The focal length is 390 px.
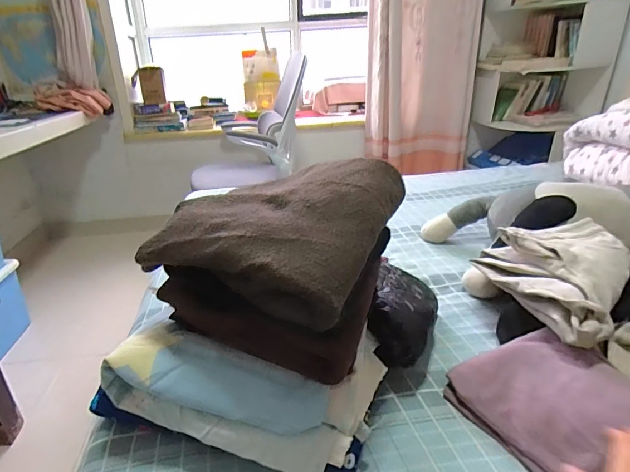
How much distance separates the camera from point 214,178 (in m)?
1.827

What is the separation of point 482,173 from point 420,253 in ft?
2.720

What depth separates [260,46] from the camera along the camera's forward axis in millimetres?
2514

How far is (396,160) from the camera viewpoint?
88.45 inches

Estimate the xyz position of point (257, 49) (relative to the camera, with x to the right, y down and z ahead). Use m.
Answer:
(-0.375, -1.190, 2.461)

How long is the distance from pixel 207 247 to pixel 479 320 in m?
0.585

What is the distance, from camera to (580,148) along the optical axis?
1488 millimetres

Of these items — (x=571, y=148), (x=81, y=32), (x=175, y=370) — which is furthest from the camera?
(x=81, y=32)

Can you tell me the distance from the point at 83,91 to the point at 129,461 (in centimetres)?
186.6

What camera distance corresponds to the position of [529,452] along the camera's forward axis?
0.525m

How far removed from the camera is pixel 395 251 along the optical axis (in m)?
1.048

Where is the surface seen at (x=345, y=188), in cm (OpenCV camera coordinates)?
(3.6, -6.0, 49.2)

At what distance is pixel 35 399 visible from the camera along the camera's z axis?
1.164 meters

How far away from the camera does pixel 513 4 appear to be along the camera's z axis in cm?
197.0

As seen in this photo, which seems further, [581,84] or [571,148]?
[581,84]

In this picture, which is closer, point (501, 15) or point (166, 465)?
point (166, 465)

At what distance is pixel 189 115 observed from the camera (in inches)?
87.14

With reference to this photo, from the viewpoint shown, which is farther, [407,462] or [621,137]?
[621,137]

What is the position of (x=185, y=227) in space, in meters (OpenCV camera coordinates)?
(-0.169, -0.011, 0.491)

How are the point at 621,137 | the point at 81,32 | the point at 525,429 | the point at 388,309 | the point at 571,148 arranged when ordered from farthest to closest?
the point at 81,32 → the point at 571,148 → the point at 621,137 → the point at 388,309 → the point at 525,429

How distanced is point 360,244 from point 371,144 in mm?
1883

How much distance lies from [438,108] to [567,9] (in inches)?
25.93

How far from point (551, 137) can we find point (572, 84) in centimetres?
34.4
